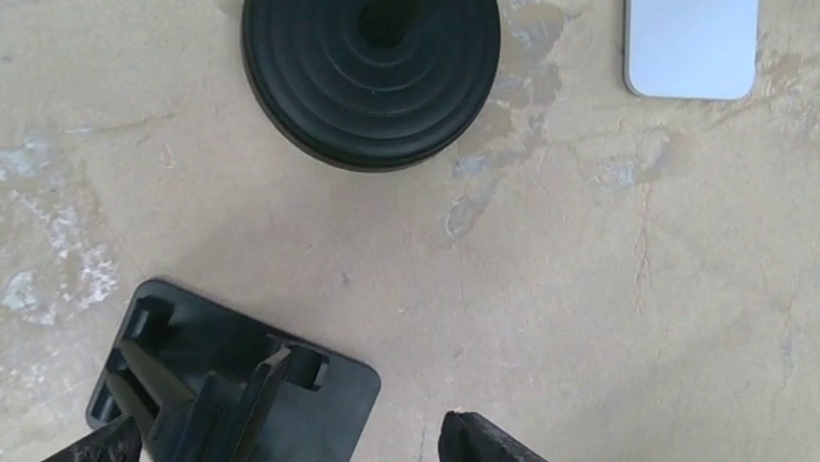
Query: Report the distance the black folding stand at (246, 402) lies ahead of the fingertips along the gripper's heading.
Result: 1.8 centimeters more.
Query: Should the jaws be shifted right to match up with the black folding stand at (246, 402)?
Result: no
